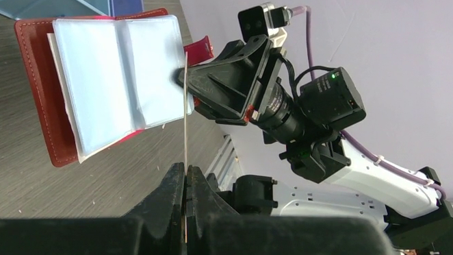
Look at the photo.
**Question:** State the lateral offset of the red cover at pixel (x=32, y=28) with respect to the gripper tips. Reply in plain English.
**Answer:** For the fingers to line up with the red cover at pixel (x=32, y=28), the hand should shift 9.9 cm to the left.

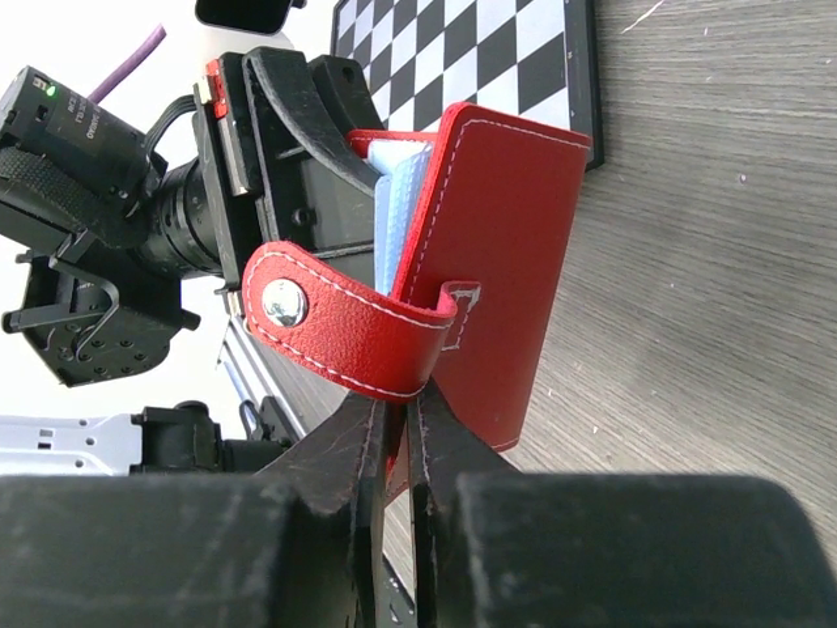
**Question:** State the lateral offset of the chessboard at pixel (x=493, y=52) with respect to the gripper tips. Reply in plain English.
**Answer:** For the fingers to line up with the chessboard at pixel (x=493, y=52), the hand should shift 5.6 cm to the right.

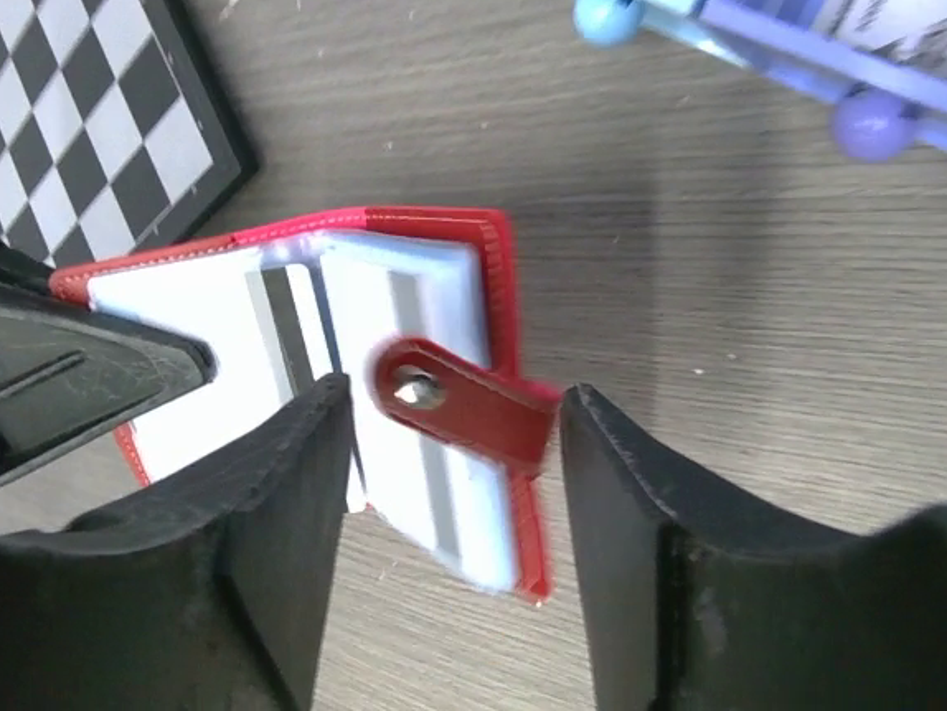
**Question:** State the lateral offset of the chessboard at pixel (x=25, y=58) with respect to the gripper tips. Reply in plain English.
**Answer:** For the fingers to line up with the chessboard at pixel (x=25, y=58), the hand should shift 24.0 cm to the left.

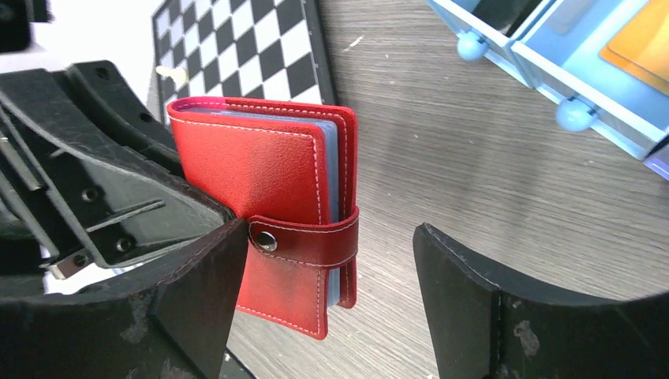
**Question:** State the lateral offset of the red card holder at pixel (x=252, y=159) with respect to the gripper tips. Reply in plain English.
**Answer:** For the fingers to line up with the red card holder at pixel (x=252, y=159), the hand should shift 2.9 cm to the left.

